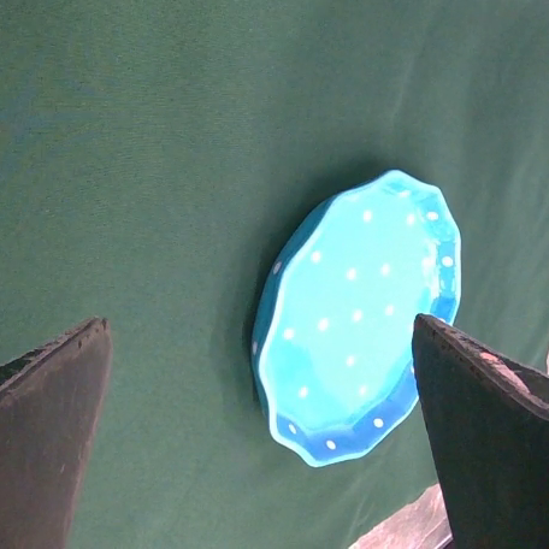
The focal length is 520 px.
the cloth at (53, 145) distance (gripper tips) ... 12 cm.
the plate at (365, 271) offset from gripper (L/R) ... Right: 7 cm.
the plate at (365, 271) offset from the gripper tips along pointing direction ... 13 cm.
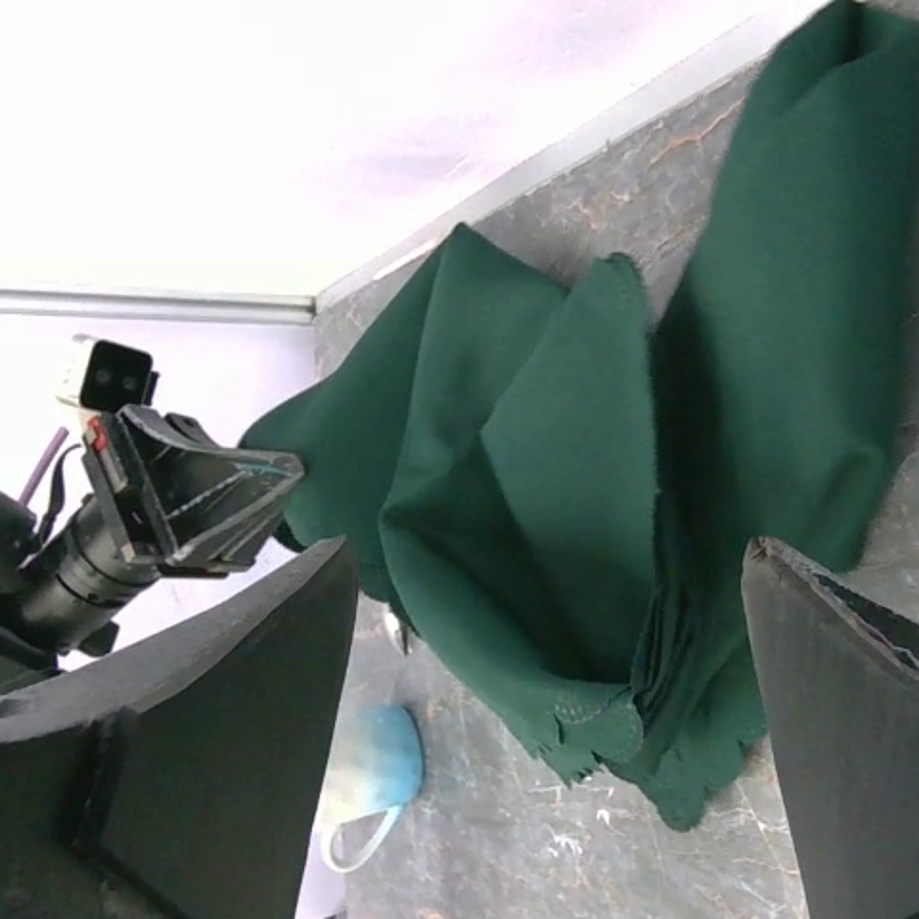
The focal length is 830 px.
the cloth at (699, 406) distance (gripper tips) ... 20 cm.
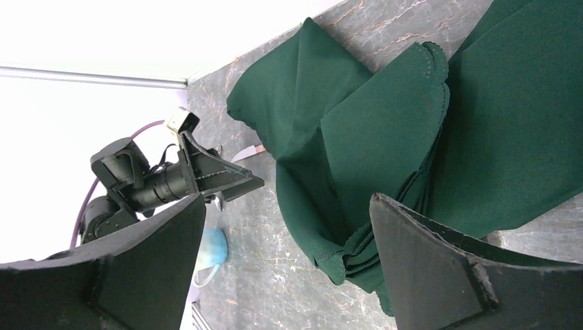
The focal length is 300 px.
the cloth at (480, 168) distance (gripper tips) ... 14 cm.
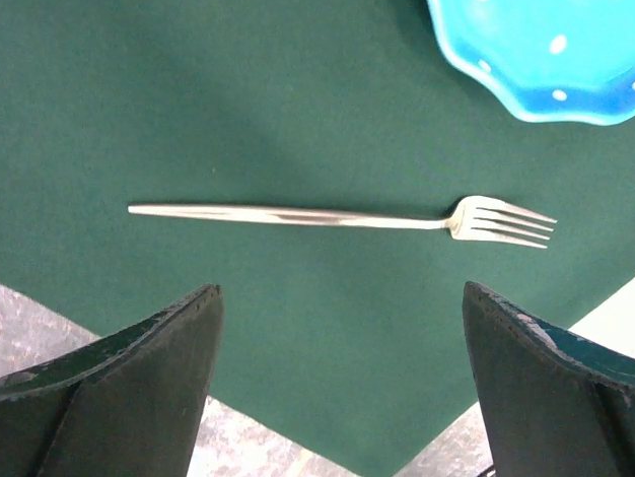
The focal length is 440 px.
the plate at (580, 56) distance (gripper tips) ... 17 cm.
